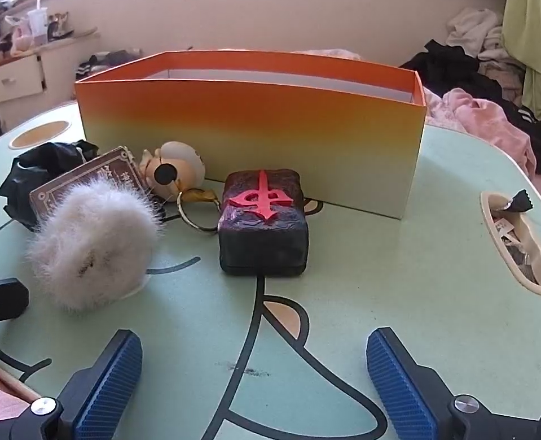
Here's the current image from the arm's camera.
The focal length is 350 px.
The straight-line distance between the surface at (206,58) and the small doll-head keychain @ (175,166) is 16.7 centimetres.
The straight-line distance between the surface at (366,251) and the red character @ (263,210) is 5.9 centimetres.
The straight-line distance between the surface at (388,374) and the surface at (119,25) is 162.5 centimetres.
The straight-line distance between the surface at (99,127) and the surface at (206,393) is 20.0 centimetres.
The difference in camera distance, the surface at (199,293) minus the surface at (206,393), is 3.9 centimetres.
